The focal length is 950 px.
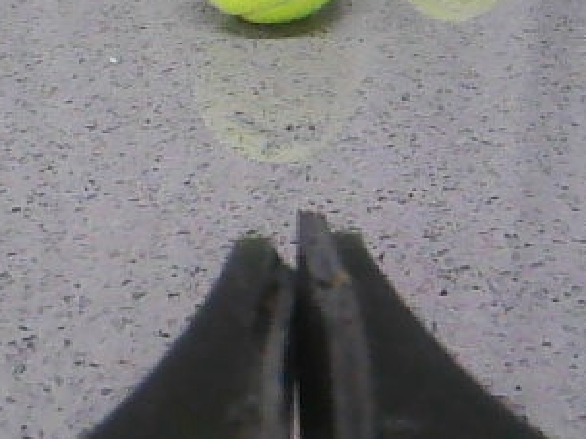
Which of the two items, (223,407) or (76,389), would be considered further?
(76,389)

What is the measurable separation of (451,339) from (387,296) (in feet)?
0.407

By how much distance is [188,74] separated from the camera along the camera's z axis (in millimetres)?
339

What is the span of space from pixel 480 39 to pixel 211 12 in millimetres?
112

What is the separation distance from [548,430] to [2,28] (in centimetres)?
27.3

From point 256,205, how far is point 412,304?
0.058 metres

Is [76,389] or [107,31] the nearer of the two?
[76,389]

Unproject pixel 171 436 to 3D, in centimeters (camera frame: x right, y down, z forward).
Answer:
(-0.9, 1.7, 7.7)

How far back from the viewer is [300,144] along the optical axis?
29.6 centimetres

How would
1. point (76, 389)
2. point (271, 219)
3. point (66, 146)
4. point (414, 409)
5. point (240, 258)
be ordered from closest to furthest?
point (414, 409) → point (240, 258) → point (76, 389) → point (271, 219) → point (66, 146)

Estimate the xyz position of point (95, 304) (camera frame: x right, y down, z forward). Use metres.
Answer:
(-0.048, 0.020, 0.236)

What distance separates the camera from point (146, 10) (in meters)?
0.390

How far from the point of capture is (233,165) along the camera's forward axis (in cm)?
28.7

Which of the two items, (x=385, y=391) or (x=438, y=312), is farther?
(x=438, y=312)

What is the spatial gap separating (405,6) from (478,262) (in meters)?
0.172

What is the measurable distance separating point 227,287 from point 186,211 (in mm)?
163

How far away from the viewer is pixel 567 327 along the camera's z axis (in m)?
0.225

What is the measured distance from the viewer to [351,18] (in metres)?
0.379

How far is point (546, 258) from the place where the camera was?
246mm

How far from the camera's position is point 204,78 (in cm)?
33.6

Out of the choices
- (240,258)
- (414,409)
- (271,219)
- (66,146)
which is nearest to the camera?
(414,409)

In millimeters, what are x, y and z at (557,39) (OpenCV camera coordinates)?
(101, -68, 356)

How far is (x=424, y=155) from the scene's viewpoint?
11.36 inches
